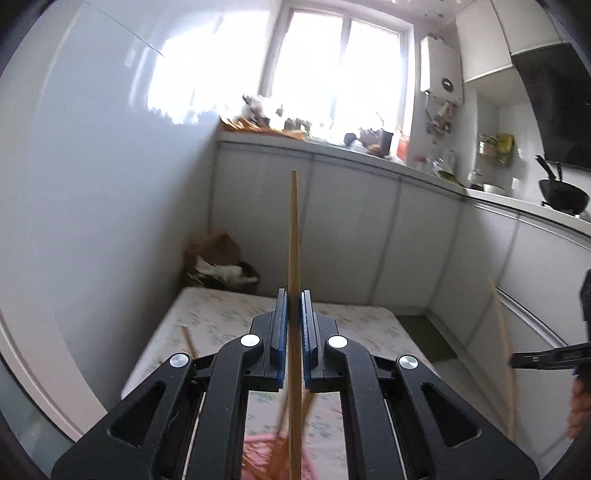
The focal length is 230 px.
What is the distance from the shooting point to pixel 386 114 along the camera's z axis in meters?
1.40

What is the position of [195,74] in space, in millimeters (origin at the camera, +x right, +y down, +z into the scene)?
(-289, -488, 483)

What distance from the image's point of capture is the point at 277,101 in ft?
4.41

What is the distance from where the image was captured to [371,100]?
4.527 ft

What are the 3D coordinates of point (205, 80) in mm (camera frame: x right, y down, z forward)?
(-288, -519, 553)

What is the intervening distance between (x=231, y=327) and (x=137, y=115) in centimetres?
48.9

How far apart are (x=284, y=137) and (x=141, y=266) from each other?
68.2cm

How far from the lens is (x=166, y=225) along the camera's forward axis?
0.56 m

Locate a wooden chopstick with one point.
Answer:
(294, 236)

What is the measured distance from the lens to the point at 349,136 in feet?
4.45

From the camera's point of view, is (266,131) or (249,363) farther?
(266,131)

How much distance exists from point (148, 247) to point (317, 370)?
562 millimetres

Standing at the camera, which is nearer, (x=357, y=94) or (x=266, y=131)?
(x=266, y=131)

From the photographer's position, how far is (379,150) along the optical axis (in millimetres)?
1249

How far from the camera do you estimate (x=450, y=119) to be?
4.032 ft

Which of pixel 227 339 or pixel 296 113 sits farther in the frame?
pixel 296 113

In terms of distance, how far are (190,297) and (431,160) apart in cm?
159.1

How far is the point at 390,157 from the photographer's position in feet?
4.13
